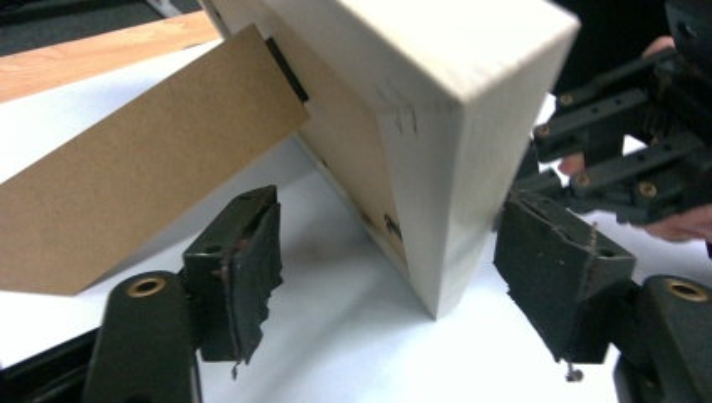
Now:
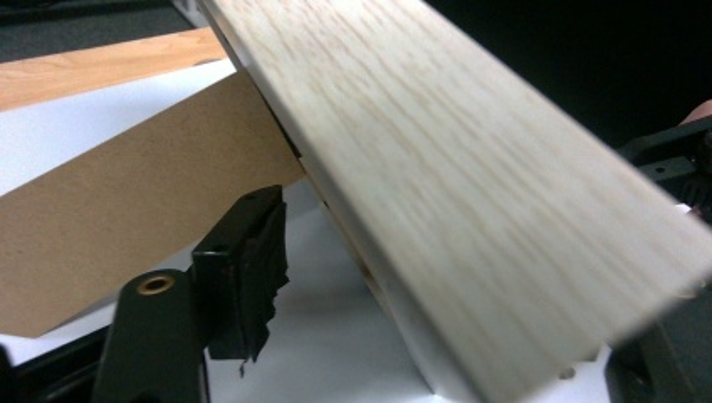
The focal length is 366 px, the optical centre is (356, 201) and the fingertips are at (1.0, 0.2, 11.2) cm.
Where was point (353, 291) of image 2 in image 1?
[356, 241]
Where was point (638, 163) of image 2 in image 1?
[598, 98]
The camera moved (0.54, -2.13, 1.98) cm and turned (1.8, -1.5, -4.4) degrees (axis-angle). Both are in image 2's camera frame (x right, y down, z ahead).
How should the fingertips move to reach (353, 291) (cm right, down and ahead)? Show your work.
In image 1: (356, 241)
Lens distortion: small
Corrected for the turn = (356, 241) rotated by (-1.8, 1.5, 4.4) degrees = (362, 253)
Shift in y = 253 - 291 = -38 px
Pixels from centre = 253 - 201 = 52 px
Depth = (focal length · move down - pixels from centre · move ahead) / shift = (366 · (-2.13) - 52 · 1.98) / (-38) = (-779.58 - 102.96) / (-38) = -882.54 / (-38) = 23.2 cm
Right of the camera = (x - centre x) · depth / focal length = (353 - 356) · 23.2 / 366 = -0.2 cm
Down from the camera = (y - centre y) · depth / focal length = (291 - 201) · 23.2 / 366 = 5.7 cm
Offset = (right, down, depth) - fingertips = (-0.2, 5.7, 23.2) - (1.0, 0.2, 11.2) = (-1.2, 5.5, 12.0) cm
Is that point where the fingertips would close? no
